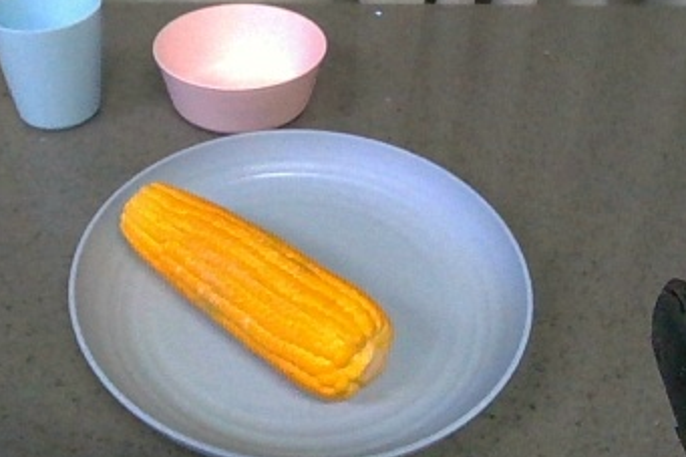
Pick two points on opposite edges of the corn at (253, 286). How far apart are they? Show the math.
Real span ≈ 4.8 cm
Edge pixels: (223, 327), (285, 244)
Apparent span = √((285 − 223)² + (327 − 244)²) = 104 px
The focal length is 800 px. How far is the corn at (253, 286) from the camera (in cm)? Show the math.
Distance = focal length × real span ÷ apparent span = 800 × 4.8 ÷ 104 = 36.9 cm
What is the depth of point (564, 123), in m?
0.566
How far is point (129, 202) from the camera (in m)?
0.434
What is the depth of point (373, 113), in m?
0.576
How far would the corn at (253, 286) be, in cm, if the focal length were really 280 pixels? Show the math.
Distance = focal length × real span ÷ apparent span = 280 × 4.8 ÷ 104 = 12.9 cm
